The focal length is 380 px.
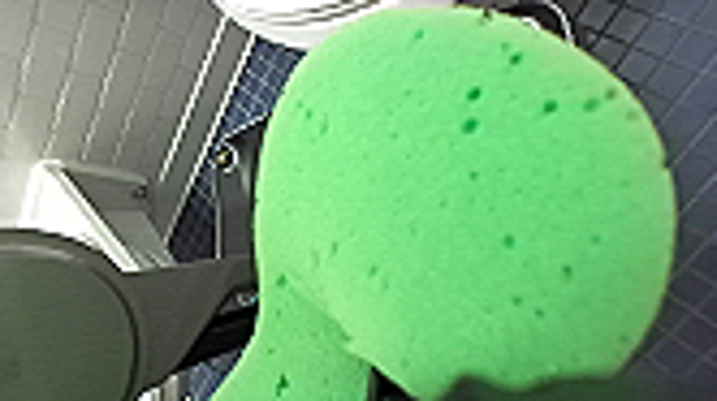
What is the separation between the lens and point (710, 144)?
1.952 ft

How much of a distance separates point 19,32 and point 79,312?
1.031m

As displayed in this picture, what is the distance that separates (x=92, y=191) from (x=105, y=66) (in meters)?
0.348

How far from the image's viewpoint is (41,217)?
98.0 centimetres

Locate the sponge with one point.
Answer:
(472, 200)

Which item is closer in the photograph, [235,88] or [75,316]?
[75,316]

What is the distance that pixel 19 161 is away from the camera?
98.1 cm

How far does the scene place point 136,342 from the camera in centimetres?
21.3

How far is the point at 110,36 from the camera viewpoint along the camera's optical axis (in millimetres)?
982

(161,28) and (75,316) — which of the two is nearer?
(75,316)

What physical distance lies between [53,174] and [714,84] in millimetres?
1390

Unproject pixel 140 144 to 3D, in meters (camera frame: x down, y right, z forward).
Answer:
(-0.180, -0.698, 1.185)

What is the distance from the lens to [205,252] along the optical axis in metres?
1.222

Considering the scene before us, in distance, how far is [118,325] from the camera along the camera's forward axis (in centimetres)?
20.2

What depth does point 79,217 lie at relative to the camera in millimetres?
886

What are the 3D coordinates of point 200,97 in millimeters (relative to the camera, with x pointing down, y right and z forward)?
(-339, -516, 1219)

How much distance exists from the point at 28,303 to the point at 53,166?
41.21 inches

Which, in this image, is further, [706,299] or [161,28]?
[161,28]
